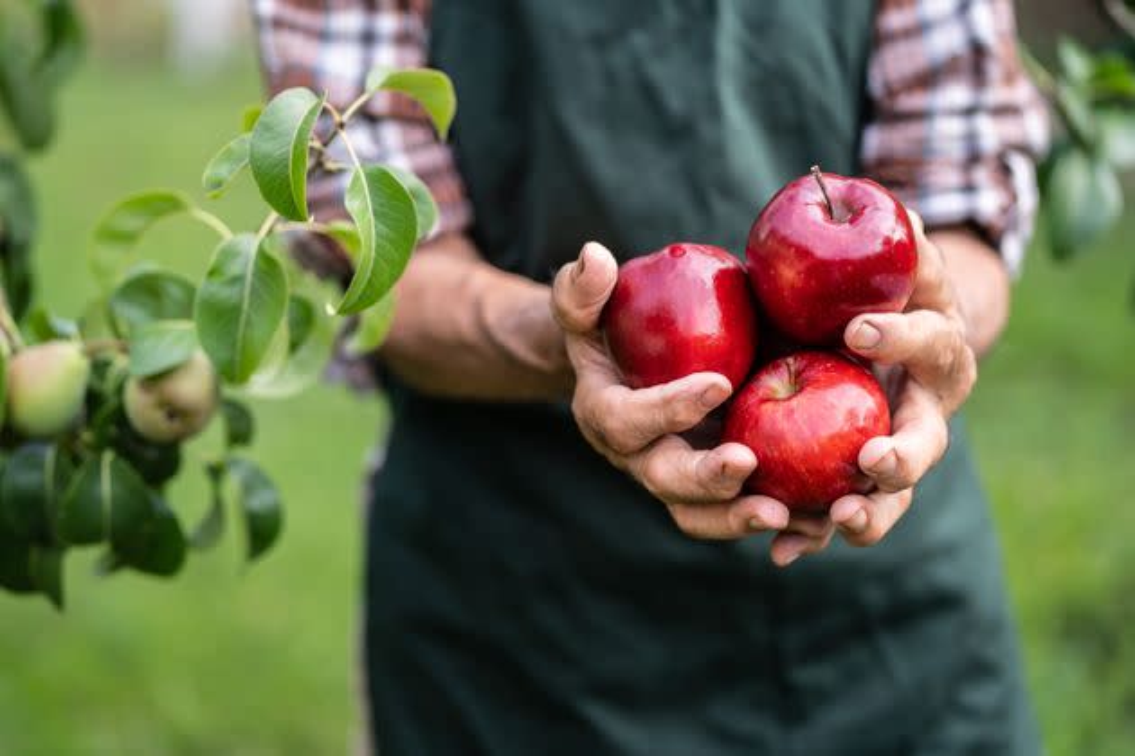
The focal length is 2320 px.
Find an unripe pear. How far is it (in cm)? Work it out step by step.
Location: (173, 400)
Edge pixels: (130, 423), (215, 377)
Size in pixels = √((215 - 130)² + (423 - 377)²) = 97 px
True size ≈ 4.7 cm
Distance from the camera = focal length × true size / size in pixels = 2320 × 4.7 / 97 = 112.4 cm
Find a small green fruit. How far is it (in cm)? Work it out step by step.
Location: (47, 387)
Edge pixels: (27, 436), (65, 342)
Size in pixels = √((65 - 27)² + (436 - 342)²) = 101 px
True size ≈ 4.8 cm
Distance from the camera = focal length × true size / size in pixels = 2320 × 4.8 / 101 = 110.3 cm
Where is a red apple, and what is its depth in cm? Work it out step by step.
Location: (831, 256)
Edge pixels: (761, 305), (901, 206)
Size in pixels = √((901 - 761)² + (305 - 206)²) = 171 px
True size ≈ 7.8 cm
Distance from the camera = focal length × true size / size in pixels = 2320 × 7.8 / 171 = 105.8 cm
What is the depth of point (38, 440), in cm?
112.7
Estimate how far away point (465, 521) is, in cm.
133.3
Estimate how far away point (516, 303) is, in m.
1.191
